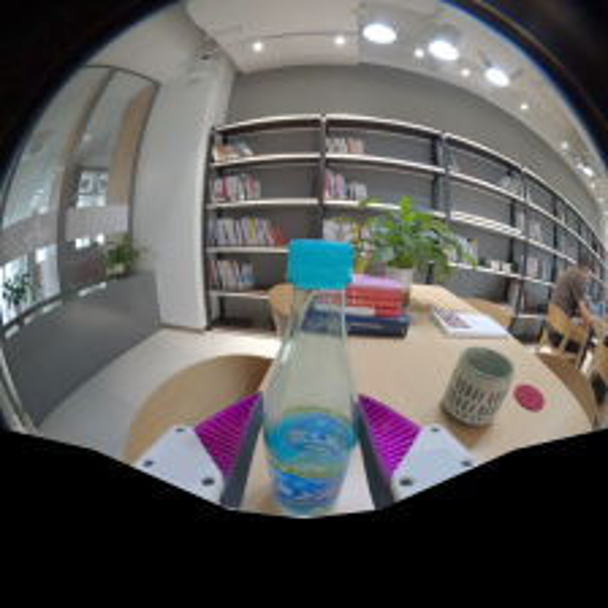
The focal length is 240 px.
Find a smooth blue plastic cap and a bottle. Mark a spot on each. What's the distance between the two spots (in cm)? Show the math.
Smooth blue plastic cap: pixel (310, 264), depth ≈ 10.3 cm
Bottle: pixel (310, 397), depth ≈ 11.4 cm
Offset across the image ≈ 6.5 cm
Depth offset = 11.4 - 10.3 = 1.1 cm
Distance = √(offset across the image² + depth offset²) = √(6.5² + 1.1²) = 6.6 cm
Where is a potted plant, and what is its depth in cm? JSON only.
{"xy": [405, 240], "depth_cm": 62.4}
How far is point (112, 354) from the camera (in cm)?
151.6
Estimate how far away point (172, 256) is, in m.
2.040
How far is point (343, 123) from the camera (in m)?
1.661
